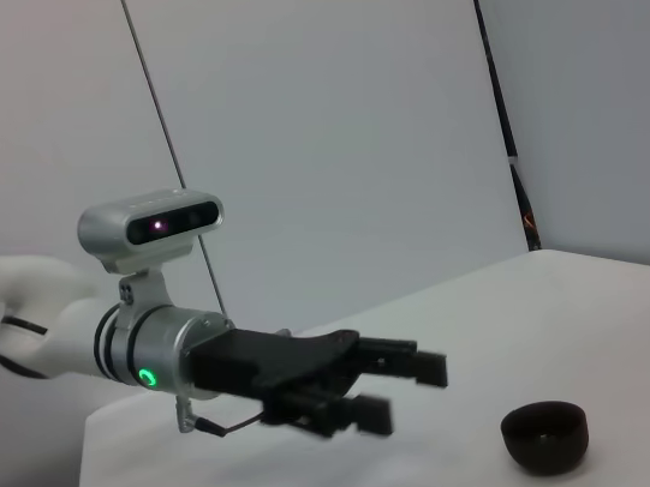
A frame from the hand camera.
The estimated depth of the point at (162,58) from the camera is 77.4 centimeters.
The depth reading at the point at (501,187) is 93.6 centimeters.
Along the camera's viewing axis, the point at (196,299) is 82.6 centimeters out.
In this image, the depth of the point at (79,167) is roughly 76.5 centimeters.
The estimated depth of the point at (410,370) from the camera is 47.4 centimeters.
